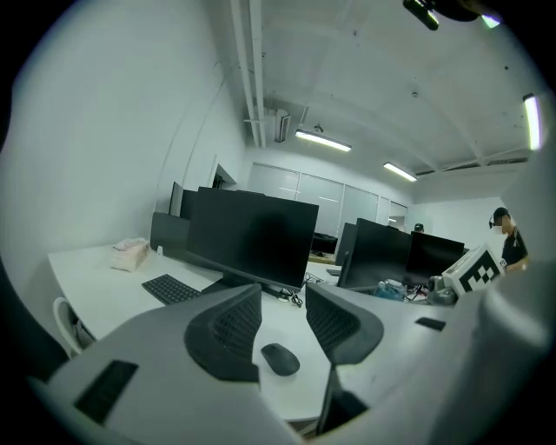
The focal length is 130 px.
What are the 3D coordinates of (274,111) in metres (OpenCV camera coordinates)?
(-0.140, -2.195, 2.166)

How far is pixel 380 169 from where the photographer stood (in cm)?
314.9

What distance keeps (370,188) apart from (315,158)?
1.727 meters

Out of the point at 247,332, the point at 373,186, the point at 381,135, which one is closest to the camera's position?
the point at 247,332

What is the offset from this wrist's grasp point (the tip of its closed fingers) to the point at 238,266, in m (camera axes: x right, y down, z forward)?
(-0.174, 0.121, 0.372)

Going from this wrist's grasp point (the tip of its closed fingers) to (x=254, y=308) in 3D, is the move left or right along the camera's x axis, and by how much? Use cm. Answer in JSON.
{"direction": "left", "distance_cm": 3.0}

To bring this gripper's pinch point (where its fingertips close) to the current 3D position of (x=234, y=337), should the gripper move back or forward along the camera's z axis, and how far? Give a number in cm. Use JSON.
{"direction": "back", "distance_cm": 4.1}

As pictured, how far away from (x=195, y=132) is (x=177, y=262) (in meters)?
1.323

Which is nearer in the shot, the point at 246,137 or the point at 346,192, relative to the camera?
the point at 246,137

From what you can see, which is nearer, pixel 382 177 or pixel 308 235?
pixel 308 235

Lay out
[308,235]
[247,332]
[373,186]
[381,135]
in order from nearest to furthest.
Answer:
[247,332]
[308,235]
[381,135]
[373,186]

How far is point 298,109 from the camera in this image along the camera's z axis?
2.334m

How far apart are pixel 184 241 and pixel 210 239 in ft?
0.947

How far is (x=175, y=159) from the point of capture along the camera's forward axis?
962 millimetres

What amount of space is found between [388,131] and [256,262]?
148.17 inches

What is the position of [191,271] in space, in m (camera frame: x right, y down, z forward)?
(-0.467, 0.262, 0.584)

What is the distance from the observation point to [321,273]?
1007mm

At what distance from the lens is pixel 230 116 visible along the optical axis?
1.734 metres

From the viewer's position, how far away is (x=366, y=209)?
10.381 feet

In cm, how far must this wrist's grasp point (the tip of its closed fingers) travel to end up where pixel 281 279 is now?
37.6

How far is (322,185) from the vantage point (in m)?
3.090

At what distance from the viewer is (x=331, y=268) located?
3.892ft

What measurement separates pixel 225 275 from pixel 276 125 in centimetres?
293.2

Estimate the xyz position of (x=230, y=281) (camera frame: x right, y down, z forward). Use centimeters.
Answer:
(-23.4, 27.8, 55.7)

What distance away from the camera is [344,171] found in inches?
121.92

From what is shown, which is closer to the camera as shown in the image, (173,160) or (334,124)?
(173,160)

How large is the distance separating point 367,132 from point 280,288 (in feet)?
12.149
